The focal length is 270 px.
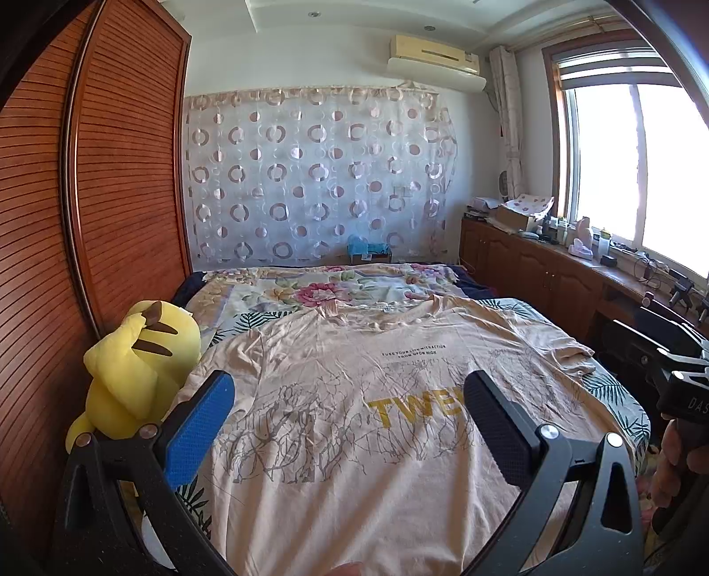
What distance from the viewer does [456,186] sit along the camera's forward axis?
2038 millimetres

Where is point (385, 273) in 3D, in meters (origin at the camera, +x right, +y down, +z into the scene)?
(0.198, -0.130, 1.422)

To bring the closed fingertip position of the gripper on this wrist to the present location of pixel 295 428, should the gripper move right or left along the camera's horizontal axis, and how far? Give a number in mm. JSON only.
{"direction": "left", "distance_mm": 55}

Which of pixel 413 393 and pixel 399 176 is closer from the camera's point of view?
pixel 413 393

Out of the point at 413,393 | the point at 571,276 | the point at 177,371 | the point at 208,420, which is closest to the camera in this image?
the point at 208,420

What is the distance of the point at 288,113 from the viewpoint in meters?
1.65

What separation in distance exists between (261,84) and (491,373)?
89.37 inches

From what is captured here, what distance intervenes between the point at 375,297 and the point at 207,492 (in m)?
1.03

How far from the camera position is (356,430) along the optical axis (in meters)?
0.27

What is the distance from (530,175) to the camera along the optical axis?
1652mm

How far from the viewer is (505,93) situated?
4.754ft

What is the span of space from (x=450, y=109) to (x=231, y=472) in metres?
2.52

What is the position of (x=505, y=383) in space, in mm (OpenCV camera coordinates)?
(216, 117, 318)

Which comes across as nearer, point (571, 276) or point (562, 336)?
point (562, 336)

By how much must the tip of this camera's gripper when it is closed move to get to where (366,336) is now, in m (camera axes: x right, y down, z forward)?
(0.030, 0.025, 0.304)

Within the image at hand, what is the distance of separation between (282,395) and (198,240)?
80.31 inches

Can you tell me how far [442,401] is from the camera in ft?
1.00

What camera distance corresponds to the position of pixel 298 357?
38.0 centimetres

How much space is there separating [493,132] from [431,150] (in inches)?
27.75

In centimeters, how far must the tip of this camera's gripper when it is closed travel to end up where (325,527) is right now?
15.6

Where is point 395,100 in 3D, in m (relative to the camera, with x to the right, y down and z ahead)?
(0.367, -1.520, 1.693)

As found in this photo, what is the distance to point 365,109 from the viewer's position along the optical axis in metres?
1.71

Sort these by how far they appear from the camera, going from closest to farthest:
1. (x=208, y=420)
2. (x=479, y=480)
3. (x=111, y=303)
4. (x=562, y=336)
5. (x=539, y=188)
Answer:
1. (x=208, y=420)
2. (x=479, y=480)
3. (x=562, y=336)
4. (x=111, y=303)
5. (x=539, y=188)

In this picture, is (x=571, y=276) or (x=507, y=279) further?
(x=507, y=279)

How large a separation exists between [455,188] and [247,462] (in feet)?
7.67

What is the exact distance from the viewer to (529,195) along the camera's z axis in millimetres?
1681

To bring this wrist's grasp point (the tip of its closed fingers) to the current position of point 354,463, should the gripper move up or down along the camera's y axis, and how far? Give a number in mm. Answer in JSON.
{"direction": "down", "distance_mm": 124}
